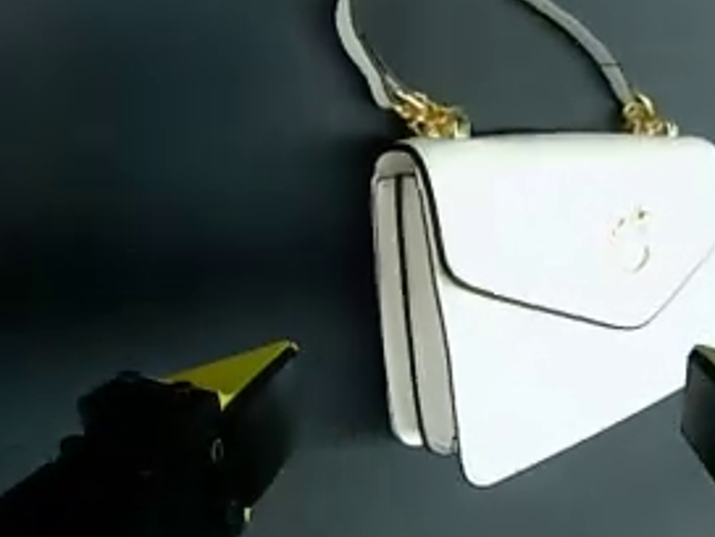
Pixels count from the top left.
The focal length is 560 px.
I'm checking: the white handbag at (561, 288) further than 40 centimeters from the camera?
nope
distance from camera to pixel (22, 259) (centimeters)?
18.5 centimeters
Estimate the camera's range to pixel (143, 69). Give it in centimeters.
19.5 centimeters
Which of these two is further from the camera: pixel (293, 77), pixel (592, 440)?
pixel (592, 440)
